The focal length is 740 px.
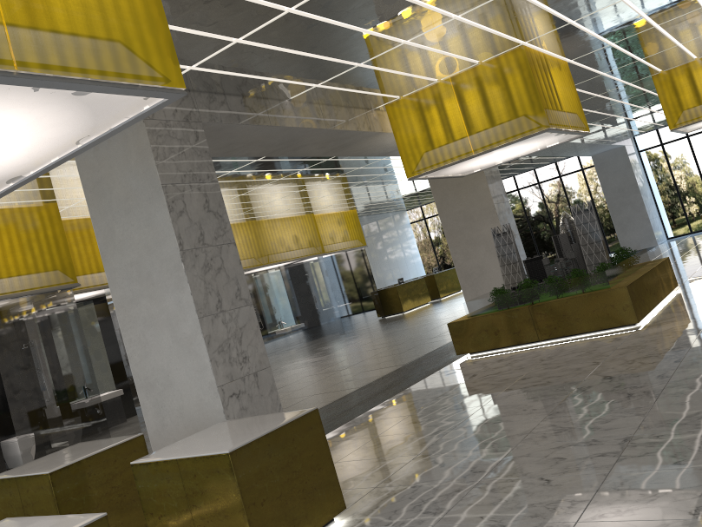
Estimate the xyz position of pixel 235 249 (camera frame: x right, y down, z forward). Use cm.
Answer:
(-179, -22, 1150)

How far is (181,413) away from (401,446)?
3123 mm

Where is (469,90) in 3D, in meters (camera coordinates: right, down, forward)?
(2.39, -3.59, 16.35)

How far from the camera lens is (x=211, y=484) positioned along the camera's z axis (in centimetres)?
651

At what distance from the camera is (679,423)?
862 cm

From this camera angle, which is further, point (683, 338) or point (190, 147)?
point (683, 338)

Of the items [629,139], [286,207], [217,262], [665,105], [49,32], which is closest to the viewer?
[49,32]

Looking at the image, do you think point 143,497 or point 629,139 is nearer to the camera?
point 143,497

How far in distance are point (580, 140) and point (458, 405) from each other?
79.7 ft

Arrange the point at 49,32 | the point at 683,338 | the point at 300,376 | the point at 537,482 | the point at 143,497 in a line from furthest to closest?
1. the point at 300,376
2. the point at 683,338
3. the point at 537,482
4. the point at 143,497
5. the point at 49,32

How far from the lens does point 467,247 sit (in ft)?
75.4

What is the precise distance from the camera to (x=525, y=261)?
66.6 ft

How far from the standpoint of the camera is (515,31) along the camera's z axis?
14.6m

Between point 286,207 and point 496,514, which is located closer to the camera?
point 496,514

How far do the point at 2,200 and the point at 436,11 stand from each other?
9.23m

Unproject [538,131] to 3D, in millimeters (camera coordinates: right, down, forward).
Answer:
(3584, -2605, 15845)

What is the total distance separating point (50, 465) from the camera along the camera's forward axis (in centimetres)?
803

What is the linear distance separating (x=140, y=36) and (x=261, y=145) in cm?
909

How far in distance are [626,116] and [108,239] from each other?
92.3 ft

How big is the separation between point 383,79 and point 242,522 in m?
10.4

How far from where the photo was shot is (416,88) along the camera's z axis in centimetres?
1659

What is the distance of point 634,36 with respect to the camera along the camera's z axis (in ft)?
60.2

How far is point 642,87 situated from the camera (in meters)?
26.8
